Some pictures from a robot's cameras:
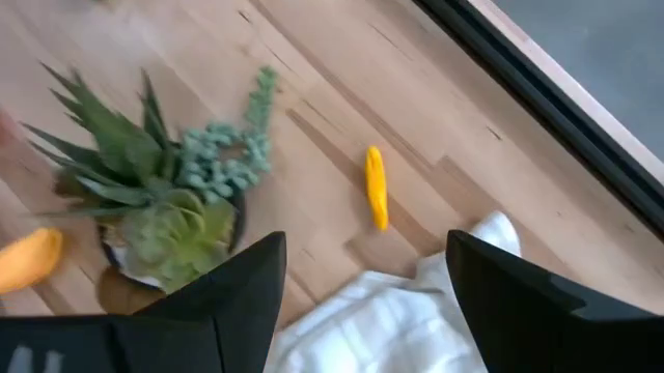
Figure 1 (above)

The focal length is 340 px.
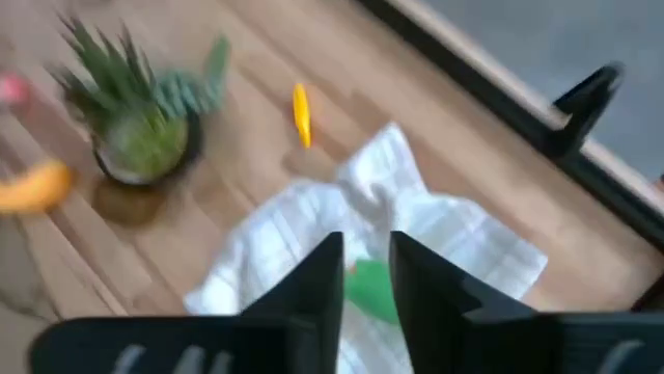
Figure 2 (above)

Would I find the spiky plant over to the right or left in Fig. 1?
left

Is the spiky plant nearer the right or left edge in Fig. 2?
left

